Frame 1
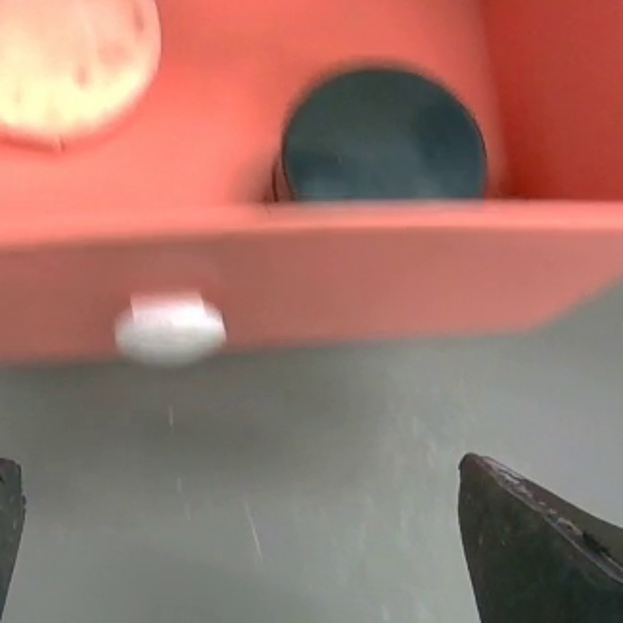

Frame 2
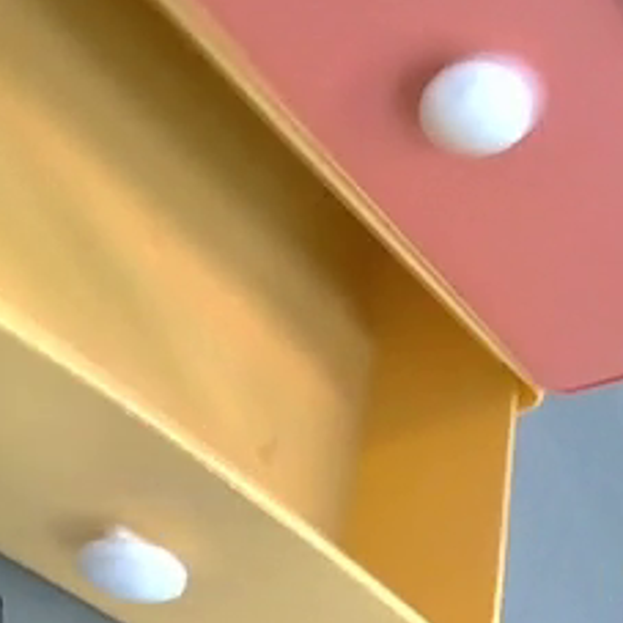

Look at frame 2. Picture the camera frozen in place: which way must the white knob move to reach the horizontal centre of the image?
left
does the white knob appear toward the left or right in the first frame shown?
left
